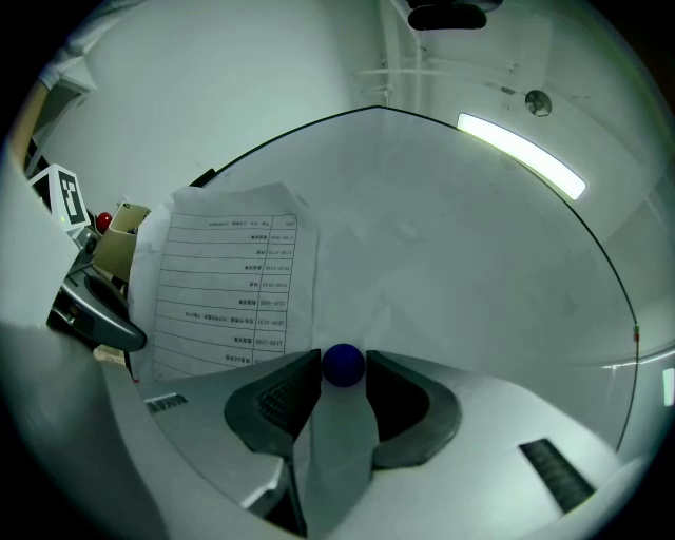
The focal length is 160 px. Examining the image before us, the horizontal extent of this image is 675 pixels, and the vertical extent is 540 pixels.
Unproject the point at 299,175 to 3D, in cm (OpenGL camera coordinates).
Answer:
(-6.0, 13.5, -20.7)

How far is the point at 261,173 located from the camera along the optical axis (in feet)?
0.743

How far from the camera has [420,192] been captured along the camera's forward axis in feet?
0.571

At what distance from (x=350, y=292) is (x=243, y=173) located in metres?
0.290

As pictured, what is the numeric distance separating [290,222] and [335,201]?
0.056m

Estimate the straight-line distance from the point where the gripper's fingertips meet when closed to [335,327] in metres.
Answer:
0.013

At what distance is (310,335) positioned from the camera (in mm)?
111

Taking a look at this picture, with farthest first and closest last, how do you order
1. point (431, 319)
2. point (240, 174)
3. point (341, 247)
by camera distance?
point (240, 174) > point (341, 247) > point (431, 319)

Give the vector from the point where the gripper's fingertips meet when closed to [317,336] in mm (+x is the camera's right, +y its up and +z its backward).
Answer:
(-9, 3, -4)

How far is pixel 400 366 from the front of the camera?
7.6 cm

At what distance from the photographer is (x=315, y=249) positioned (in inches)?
5.71

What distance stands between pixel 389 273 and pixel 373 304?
3.0 centimetres

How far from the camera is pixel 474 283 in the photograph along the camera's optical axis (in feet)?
0.389

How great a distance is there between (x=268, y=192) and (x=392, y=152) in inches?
8.15

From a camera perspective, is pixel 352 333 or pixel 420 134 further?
pixel 420 134

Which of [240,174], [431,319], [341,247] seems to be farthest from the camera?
[240,174]

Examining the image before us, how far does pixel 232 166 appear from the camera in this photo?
269 mm

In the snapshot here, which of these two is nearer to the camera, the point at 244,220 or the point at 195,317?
the point at 195,317

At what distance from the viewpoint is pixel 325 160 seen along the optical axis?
22.1 cm

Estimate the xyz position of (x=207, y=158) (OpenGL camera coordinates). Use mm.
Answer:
(-330, 274, -279)

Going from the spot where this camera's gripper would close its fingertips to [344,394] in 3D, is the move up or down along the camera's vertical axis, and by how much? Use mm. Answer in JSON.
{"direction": "down", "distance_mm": 38}

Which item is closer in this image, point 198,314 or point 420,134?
point 198,314

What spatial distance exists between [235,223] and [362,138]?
0.895 ft

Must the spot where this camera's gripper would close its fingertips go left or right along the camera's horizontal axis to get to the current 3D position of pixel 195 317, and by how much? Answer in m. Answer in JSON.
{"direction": "left", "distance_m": 0.127}

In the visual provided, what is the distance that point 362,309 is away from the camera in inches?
4.66

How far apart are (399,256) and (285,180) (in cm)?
18.7

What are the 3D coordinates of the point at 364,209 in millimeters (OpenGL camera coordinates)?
(26, 64, -165)
